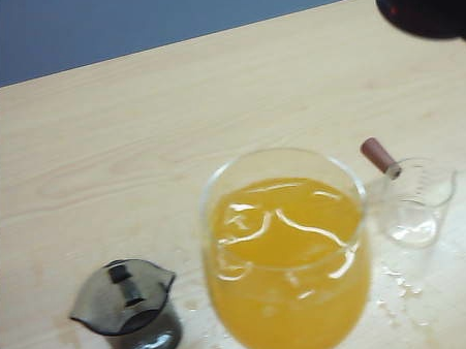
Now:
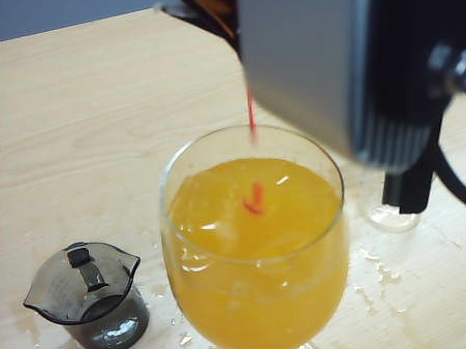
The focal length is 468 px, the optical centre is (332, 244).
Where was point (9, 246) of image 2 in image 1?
[53, 264]
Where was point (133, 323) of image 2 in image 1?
[168, 337]
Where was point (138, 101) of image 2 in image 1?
[171, 129]
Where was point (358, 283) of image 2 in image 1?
[380, 298]
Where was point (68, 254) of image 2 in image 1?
[109, 270]
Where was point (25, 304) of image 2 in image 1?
[71, 316]
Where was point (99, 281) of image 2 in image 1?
[136, 296]
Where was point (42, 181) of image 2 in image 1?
[83, 204]
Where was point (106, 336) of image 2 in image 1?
[143, 348]
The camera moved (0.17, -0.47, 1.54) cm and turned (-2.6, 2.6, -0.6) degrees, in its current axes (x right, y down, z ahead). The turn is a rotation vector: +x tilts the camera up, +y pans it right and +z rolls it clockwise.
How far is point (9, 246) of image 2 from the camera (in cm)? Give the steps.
Match in image 1: (53, 264)
Lens distortion: small
With the camera's turn undone = (53, 264) rotated by (2.6, -2.6, 0.6) degrees = (24, 240)
Shift in x = 24 - 9 = 15 px
Pixels from centre = 24 - 332 = -308 px
Depth = (focal length * move right - pixels from centre * move ahead) / shift = (468 * 0.17 - (-308) * 1.54) / 15 = (79.56 - (-474.32)) / 15 = 553.88 / 15 = 36.9 cm
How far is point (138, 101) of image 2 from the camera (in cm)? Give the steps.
Match in image 1: (171, 129)
Lens distortion: small
With the camera's turn undone = (171, 129) rotated by (2.6, -2.6, 0.6) degrees = (146, 102)
Shift in x = 146 - 138 = 8 px, too small to triangulate
Depth ~ 47.5 cm
